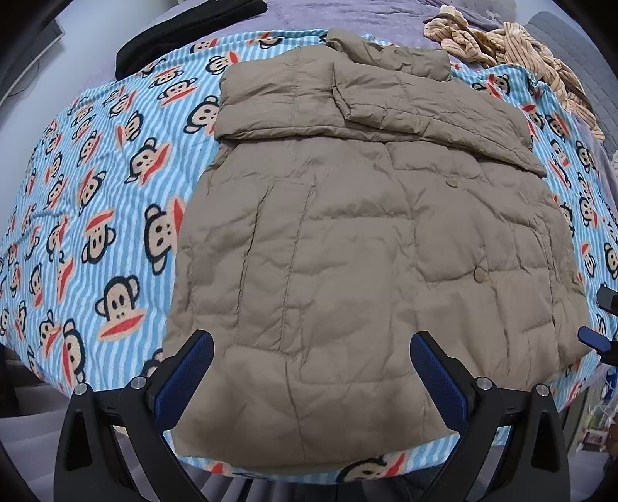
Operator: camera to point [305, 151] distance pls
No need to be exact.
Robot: It's about 23 centimeters away.
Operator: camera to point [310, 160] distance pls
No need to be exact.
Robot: It's about 22 centimeters away.
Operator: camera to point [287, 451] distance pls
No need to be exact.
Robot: It's about 14 centimeters away.
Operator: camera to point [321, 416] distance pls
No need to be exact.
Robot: It's about 15 centimeters away.
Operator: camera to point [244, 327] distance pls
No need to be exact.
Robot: It's about 17 centimeters away.
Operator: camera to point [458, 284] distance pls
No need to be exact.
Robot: It's about 18 centimeters away.
